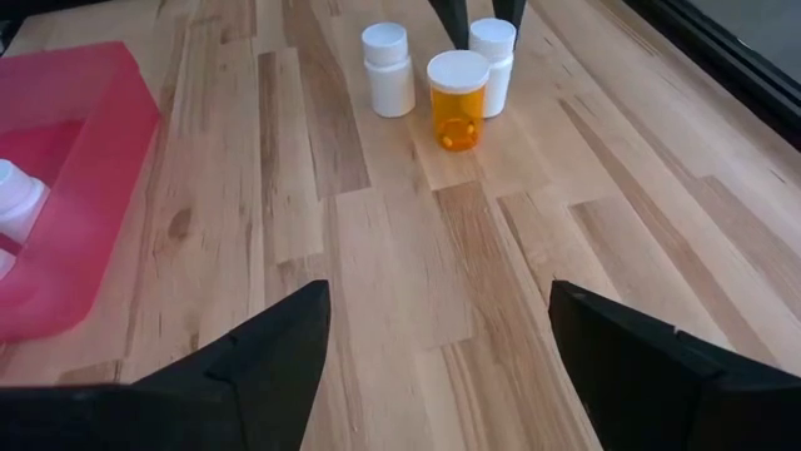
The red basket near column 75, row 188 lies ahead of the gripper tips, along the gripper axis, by 0.17 metres.
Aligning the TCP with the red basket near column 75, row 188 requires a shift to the left.
